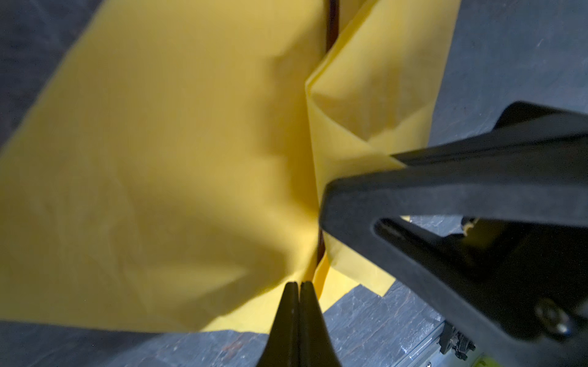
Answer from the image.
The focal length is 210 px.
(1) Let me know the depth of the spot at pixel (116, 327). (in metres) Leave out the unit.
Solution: 0.070
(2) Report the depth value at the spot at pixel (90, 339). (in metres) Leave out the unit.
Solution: 0.070
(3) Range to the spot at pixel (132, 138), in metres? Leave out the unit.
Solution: 0.058
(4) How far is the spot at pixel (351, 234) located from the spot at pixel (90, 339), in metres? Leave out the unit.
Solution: 0.094
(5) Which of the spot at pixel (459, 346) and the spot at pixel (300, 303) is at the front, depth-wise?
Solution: spot at pixel (300, 303)
